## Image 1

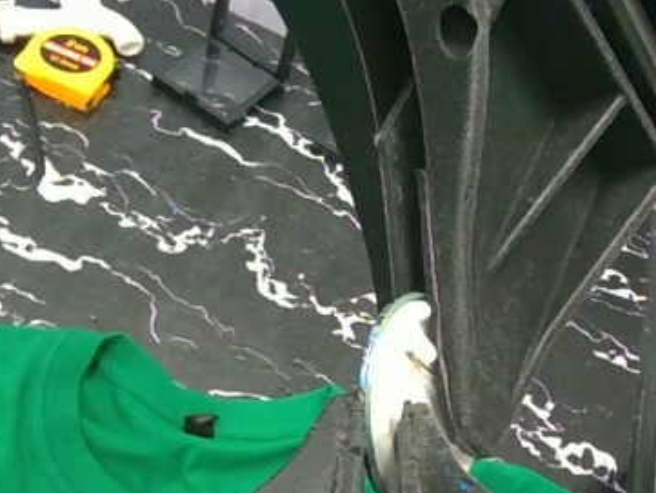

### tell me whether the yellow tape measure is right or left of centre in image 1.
Left

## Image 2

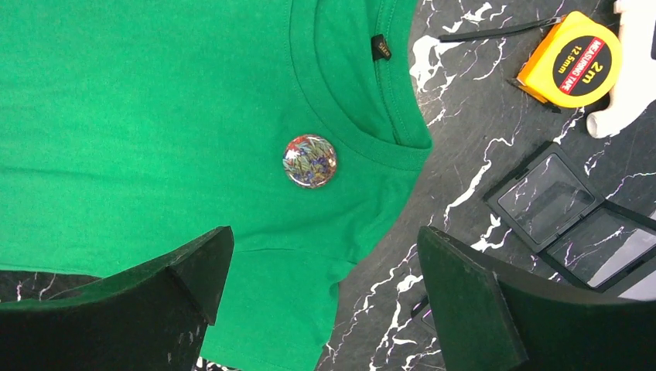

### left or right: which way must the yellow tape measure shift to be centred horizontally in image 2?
Left

